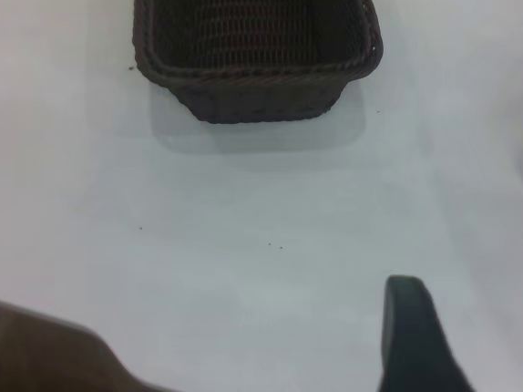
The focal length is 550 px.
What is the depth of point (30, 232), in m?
0.457
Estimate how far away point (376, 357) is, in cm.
42.6
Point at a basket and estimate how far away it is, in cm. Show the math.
Position in the image: (261, 100)
Edges: (132, 39), (382, 39)
Span in pixels = 382 - 132 = 250 px
Real span ≈ 19.6 cm
Depth = focal length × real span / span in pixels = 550 × 19.6 / 250 = 43.1 cm
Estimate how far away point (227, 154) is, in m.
0.510
